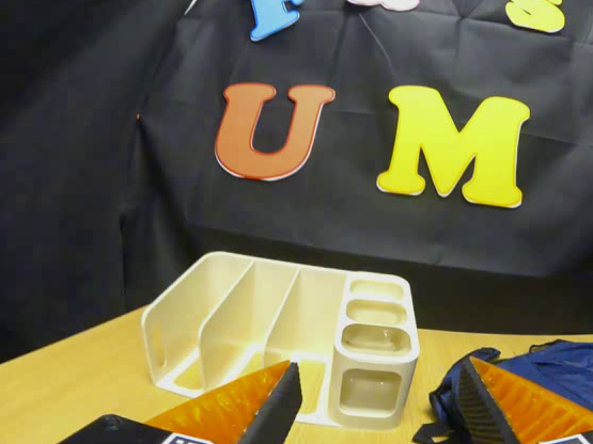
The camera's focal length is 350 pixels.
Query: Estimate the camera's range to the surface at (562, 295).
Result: Approximately 0.655 meters.
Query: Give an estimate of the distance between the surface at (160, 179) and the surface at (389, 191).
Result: Approximately 0.640 meters.
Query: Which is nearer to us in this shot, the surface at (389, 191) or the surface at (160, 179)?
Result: The surface at (389, 191).
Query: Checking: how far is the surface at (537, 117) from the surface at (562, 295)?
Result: Approximately 0.543 meters.
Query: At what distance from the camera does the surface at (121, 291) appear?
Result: Approximately 0.935 meters.
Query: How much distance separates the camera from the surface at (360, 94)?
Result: Approximately 0.832 meters.
